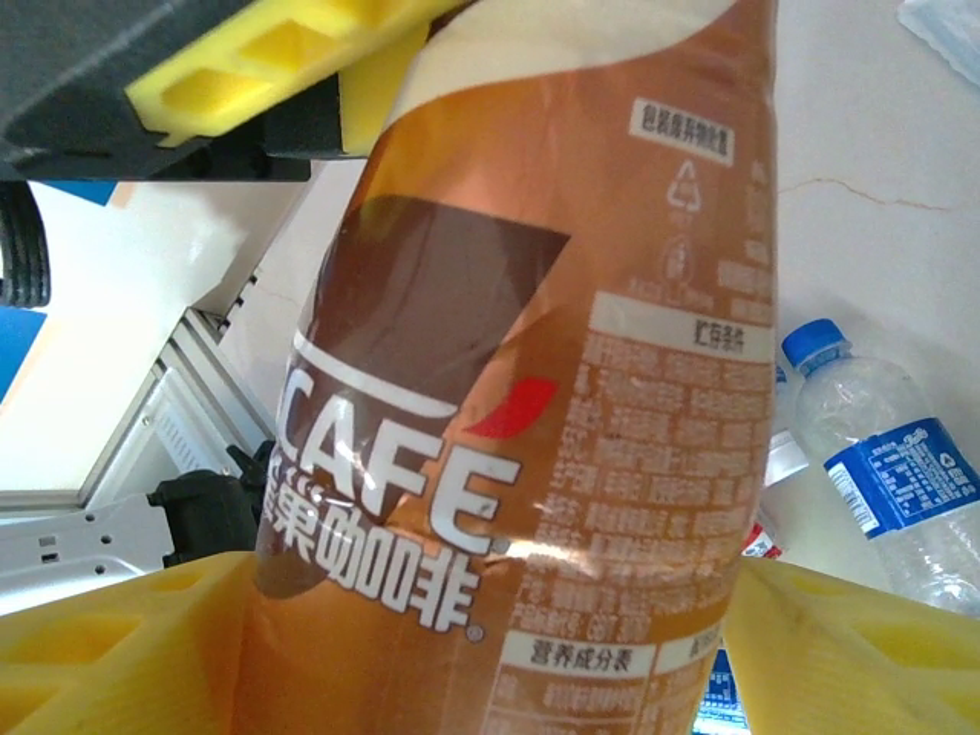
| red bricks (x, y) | Not in frame |
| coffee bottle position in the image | column 539, row 383 |
